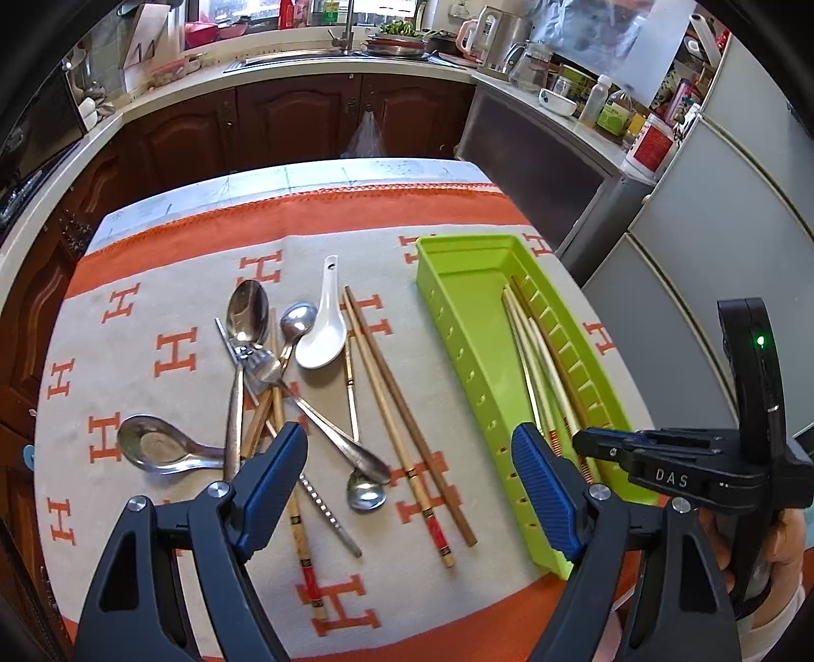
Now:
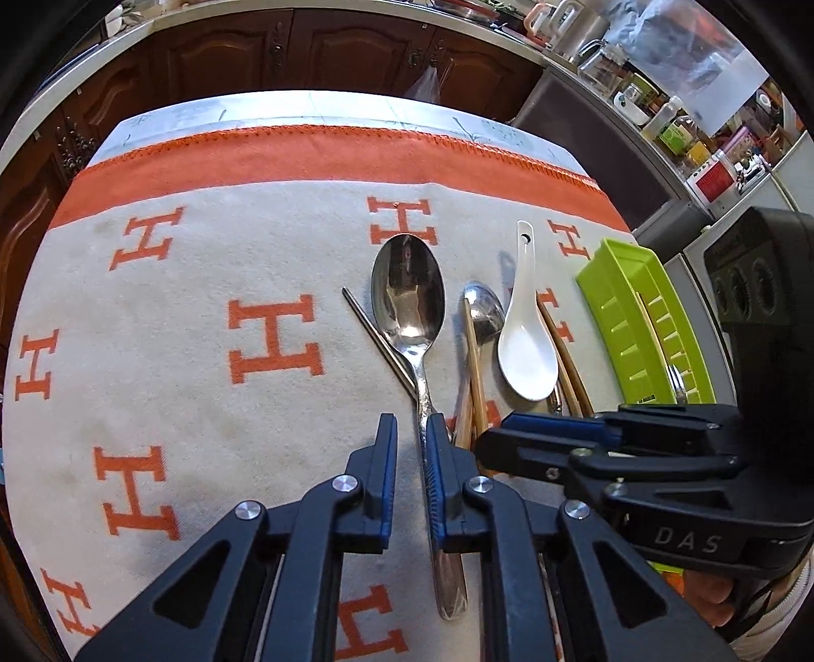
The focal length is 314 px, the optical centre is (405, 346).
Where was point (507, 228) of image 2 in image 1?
[347, 255]
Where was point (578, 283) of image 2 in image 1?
[417, 284]
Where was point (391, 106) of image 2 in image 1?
[288, 173]
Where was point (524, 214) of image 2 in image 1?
[372, 238]
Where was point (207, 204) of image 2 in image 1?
[152, 280]
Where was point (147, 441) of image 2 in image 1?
[113, 410]
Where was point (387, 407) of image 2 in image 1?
[224, 387]
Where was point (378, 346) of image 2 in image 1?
[227, 349]
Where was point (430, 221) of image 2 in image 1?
[279, 265]
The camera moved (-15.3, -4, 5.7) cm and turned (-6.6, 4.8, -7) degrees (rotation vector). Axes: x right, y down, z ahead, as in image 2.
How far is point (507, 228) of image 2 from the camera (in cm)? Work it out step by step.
Match in image 1: (347, 255)
Lens distortion: too large to triangulate
Depth ≈ 23.3 cm
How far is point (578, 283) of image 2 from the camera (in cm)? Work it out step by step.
Match in image 1: (417, 284)
Lens distortion: too large to triangulate
Depth ≈ 23.6 cm
